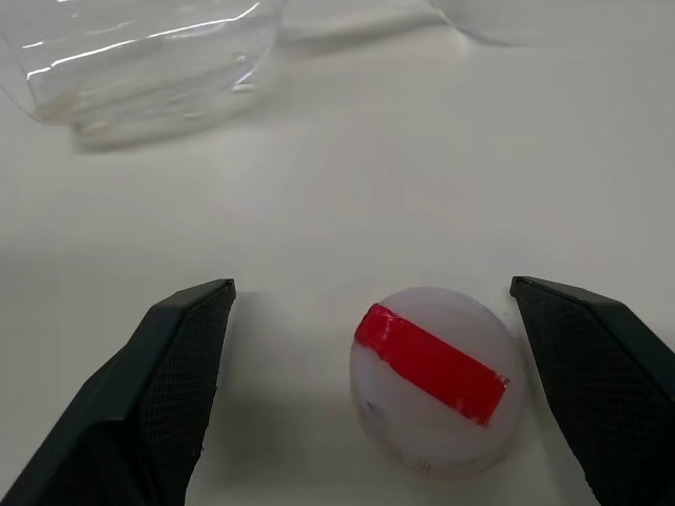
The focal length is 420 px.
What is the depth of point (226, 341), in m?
0.10
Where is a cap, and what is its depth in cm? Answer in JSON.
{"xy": [438, 381], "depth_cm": 8.0}
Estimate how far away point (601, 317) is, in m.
0.07
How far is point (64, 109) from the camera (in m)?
0.14
